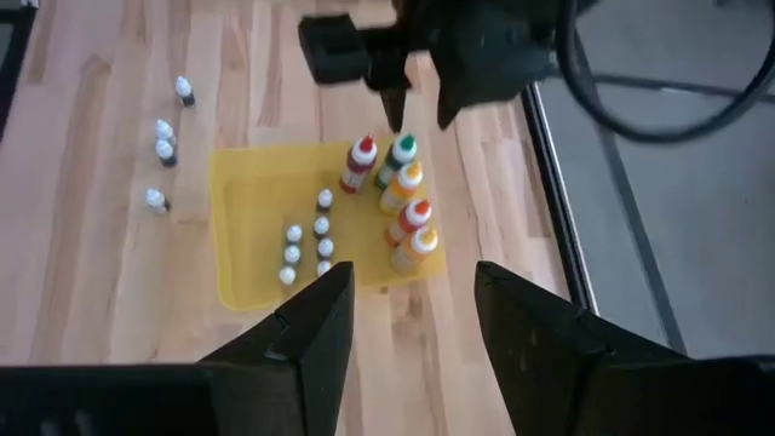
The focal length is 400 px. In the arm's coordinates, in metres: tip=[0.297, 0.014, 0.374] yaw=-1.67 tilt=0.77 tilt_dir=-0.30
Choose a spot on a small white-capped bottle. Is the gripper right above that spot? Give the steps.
Small white-capped bottle: at (158, 201)
Spot straight below the gripper: (329, 355)
Gap right in the picture ≈ -0.208 m
Gap up in the picture ≈ 0.160 m
Picture right, in the arm's axes = (cos(yaw), sin(yaw)) = (cos(-1.67), sin(-1.67)) = (-0.099, -0.995)
Picture up, in the arm's axes = (-sin(yaw), cos(yaw)) = (0.995, -0.099)
Move = gap right × picture right + gap up × picture up = -0.208 × (-0.099, -0.995) + 0.160 × (0.995, -0.099) = (0.180, 0.191) m
Goal = tip + move = (0.297, 0.014) + (0.180, 0.191) = (0.477, 0.205) m
Length of the move = √(0.180² + 0.191²) = 0.262 m
Lined up (within 0.02 m)? 0.262 ≥ 0.02, so no
